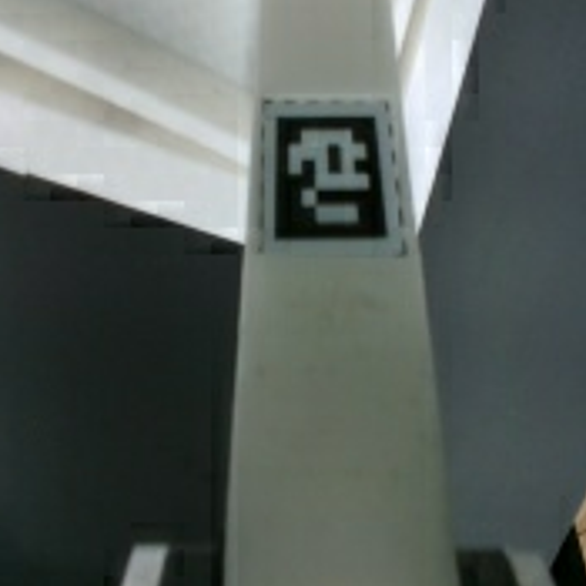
(1) Can you tell if the surface at (149, 303) is closer to the camera than the surface at (473, 430)? (Y/N)
Solution: Y
(2) What's the camera's distance to the surface at (51, 252)?
Solution: approx. 27.6 centimeters
(3) How far is the surface at (547, 8) from where the picture was taken?
Solution: approx. 23.4 centimeters
(4) Compute the depth of the surface at (112, 205) in camera coordinates.
Solution: approx. 26.6 centimeters
(5) how far away is the surface at (477, 306) from the camera in this shot
Solution: approx. 29.6 centimeters
